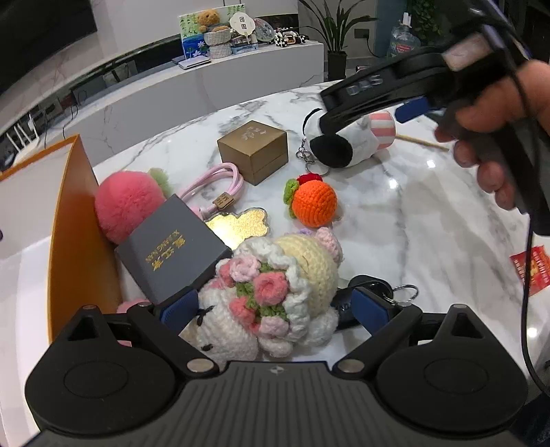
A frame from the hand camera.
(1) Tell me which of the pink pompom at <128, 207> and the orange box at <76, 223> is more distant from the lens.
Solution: pink pompom
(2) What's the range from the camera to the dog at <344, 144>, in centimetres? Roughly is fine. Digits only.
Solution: 24
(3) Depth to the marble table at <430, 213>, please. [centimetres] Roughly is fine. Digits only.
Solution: 24
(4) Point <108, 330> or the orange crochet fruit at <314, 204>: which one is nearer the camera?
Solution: point <108, 330>
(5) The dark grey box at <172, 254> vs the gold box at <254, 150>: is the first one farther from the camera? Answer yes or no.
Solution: No.
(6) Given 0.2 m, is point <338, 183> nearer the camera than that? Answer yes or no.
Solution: No.
